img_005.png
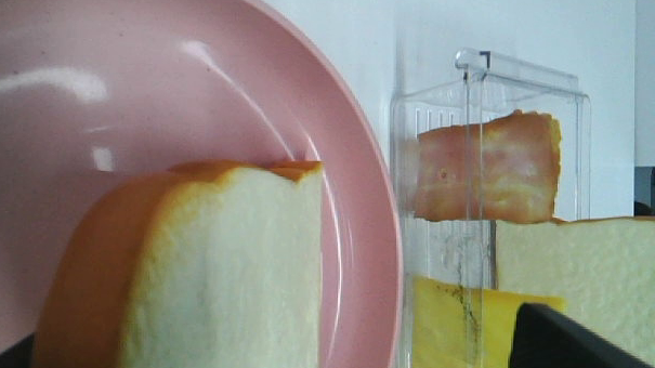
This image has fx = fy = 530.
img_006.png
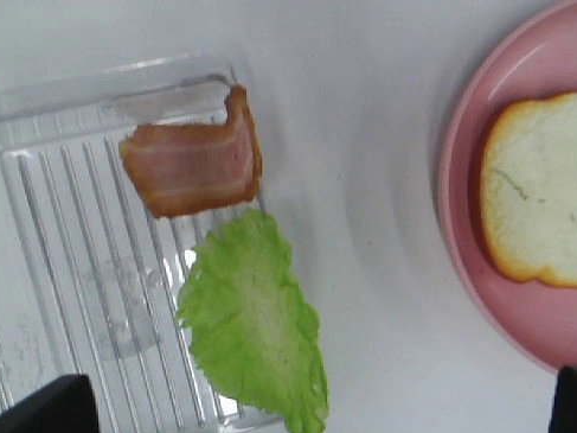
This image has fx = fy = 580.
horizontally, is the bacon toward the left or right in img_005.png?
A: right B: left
A: right

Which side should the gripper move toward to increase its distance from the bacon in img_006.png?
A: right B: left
A: right

